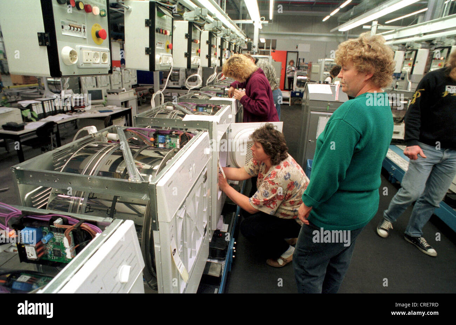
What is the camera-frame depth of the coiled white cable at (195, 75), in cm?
319.2
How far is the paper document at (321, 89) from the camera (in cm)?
312.5
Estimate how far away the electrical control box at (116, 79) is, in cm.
547.3
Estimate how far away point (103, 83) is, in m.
5.070
